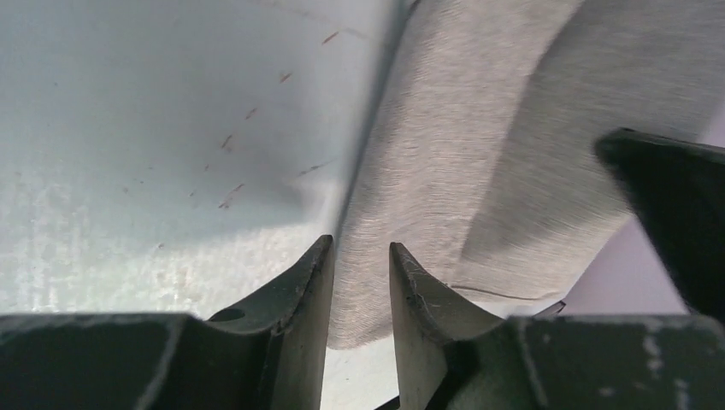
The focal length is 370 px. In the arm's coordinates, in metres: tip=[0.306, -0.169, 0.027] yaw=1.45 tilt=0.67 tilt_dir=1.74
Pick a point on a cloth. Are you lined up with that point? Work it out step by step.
Cloth: at (524, 76)
Spot straight below the gripper: (329, 220)
Error right in the picture: about 0.099 m
Error up in the picture: about 0.047 m
Picture right, in the arm's axes = (cos(yaw), sin(yaw)) = (cos(1.45), sin(1.45)) = (0.121, 0.993)
Picture up, in the arm's axes = (-sin(yaw), cos(yaw)) = (-0.993, 0.121)
Move = error right * picture right + error up * picture up = 0.099 * (0.121, 0.993) + 0.047 * (-0.993, 0.121) = (-0.035, 0.104) m
Target = tip + move = (0.306, -0.169) + (-0.035, 0.104) = (0.271, -0.065) m
Length of the move = sqrt((-0.035)^2 + 0.104^2) = 0.110 m
Lined up (within 0.02 m)? 0.110 >= 0.02, so no
